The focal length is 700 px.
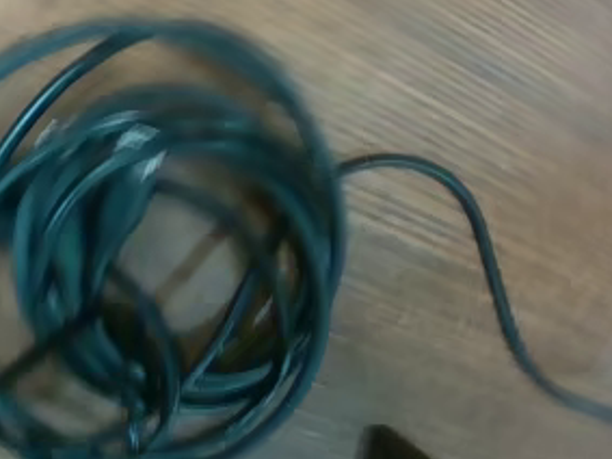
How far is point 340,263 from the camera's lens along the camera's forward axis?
0.198 metres

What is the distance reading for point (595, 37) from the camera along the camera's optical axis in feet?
0.754

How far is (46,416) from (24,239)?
1.90 inches

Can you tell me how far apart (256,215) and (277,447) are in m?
0.068

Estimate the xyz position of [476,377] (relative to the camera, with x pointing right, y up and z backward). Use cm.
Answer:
(5.1, -4.6, -23.4)

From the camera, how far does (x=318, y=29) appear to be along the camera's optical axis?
182 millimetres

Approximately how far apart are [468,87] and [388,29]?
0.104ft

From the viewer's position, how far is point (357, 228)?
0.657 feet

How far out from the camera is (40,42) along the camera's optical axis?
0.483 feet

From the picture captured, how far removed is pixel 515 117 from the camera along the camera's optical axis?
0.724 feet

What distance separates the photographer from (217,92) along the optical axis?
0.171m

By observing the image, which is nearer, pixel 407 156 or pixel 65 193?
pixel 65 193

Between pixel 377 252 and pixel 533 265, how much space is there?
0.059 m

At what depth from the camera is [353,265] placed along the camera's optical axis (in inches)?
7.95

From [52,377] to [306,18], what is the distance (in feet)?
0.359

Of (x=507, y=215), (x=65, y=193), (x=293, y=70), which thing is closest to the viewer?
(x=65, y=193)

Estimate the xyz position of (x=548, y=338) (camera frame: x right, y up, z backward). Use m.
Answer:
(0.075, -0.035, -0.246)

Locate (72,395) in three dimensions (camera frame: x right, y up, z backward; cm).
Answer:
(-5.8, -4.1, -16.7)

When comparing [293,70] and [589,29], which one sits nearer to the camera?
[293,70]

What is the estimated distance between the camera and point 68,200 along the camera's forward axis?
0.475 ft

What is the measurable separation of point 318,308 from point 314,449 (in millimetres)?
44

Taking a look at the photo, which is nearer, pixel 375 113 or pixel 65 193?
pixel 65 193

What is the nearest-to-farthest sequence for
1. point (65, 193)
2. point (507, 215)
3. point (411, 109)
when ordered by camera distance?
point (65, 193), point (411, 109), point (507, 215)
